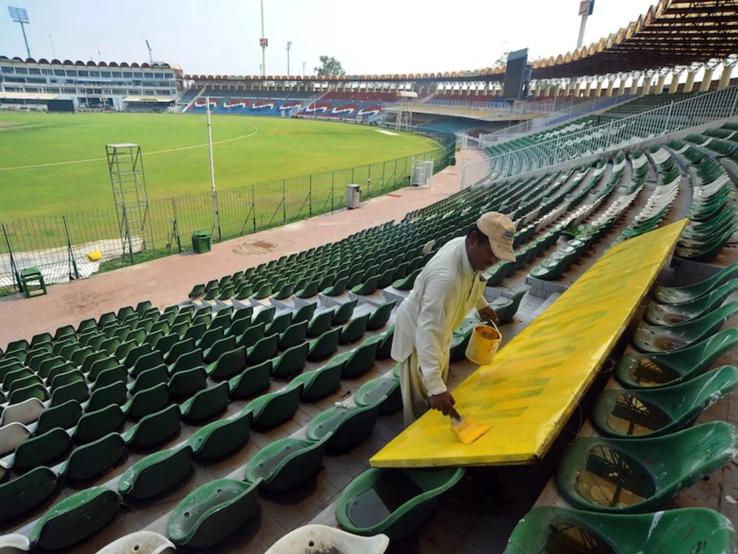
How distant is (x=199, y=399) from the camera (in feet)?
14.1

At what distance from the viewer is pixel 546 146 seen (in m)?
22.2

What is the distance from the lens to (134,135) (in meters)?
47.9

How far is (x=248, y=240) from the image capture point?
1723 cm

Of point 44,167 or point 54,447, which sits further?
point 44,167

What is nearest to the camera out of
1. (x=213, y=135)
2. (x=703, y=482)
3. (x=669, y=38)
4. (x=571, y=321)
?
(x=703, y=482)

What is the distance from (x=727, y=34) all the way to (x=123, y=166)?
34.6 m

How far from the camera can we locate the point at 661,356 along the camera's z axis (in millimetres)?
3277

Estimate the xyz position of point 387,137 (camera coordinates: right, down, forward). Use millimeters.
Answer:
(2342, -17583, 53778)

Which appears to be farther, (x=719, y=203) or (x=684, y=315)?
(x=719, y=203)

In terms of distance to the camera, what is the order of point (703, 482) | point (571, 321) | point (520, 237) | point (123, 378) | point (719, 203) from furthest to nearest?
1. point (520, 237)
2. point (719, 203)
3. point (123, 378)
4. point (571, 321)
5. point (703, 482)

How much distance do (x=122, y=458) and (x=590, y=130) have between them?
24255 millimetres

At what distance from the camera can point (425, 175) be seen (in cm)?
2723

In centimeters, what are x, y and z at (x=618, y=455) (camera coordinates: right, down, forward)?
(142, 101, 242)

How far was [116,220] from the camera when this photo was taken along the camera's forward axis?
1875cm

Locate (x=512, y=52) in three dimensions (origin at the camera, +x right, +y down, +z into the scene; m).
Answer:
(13.30, -20.69, 39.40)

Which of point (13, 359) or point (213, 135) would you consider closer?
point (13, 359)

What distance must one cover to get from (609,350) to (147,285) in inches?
526

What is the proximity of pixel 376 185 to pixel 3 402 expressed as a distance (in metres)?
23.1

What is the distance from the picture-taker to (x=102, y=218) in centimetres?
1905

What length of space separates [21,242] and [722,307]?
66.1ft

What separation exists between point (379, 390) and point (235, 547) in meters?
1.72

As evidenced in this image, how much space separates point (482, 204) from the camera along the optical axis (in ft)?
47.5
